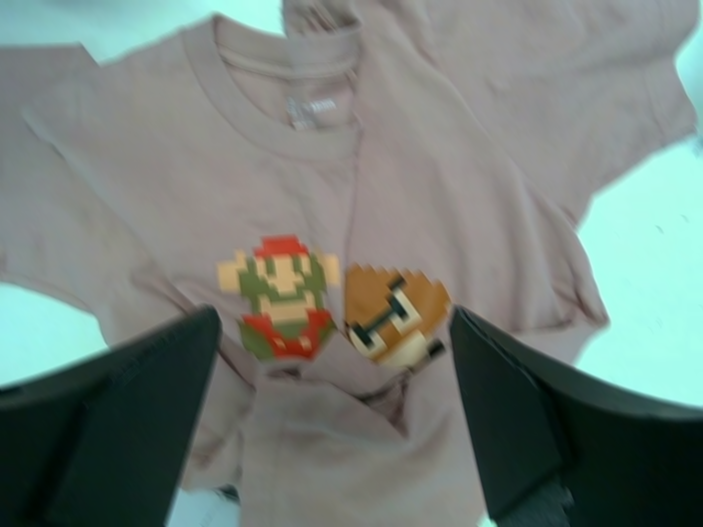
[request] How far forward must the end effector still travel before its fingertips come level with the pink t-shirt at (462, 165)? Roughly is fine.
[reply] 18 centimetres.
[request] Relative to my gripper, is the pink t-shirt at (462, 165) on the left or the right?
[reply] Right.
